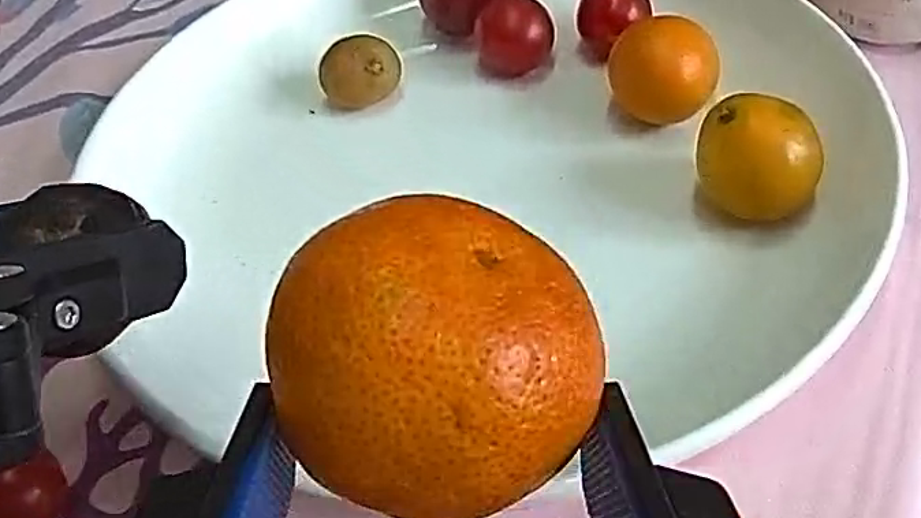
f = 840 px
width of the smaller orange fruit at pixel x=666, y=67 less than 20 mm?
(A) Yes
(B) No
B
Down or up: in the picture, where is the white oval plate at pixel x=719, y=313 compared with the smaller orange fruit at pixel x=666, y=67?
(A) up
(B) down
B
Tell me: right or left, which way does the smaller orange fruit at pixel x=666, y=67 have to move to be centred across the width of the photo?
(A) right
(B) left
B
